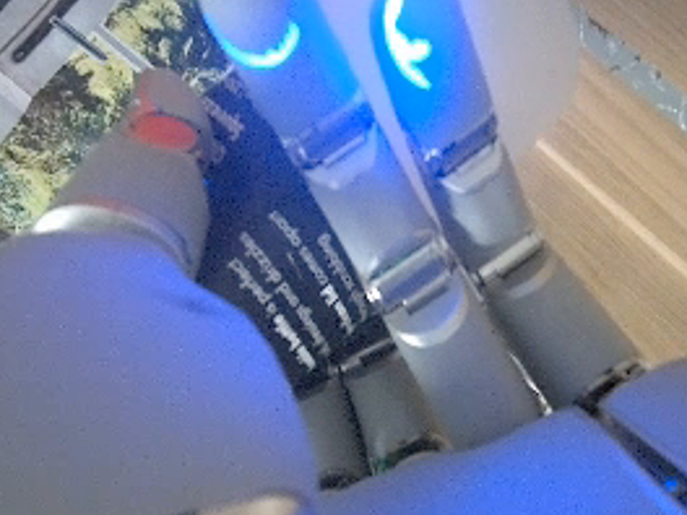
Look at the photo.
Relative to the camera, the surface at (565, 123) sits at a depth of 0.316 m.
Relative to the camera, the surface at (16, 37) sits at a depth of 0.555 m.
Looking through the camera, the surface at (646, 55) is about 0.241 m away.
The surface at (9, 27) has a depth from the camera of 0.558 m.
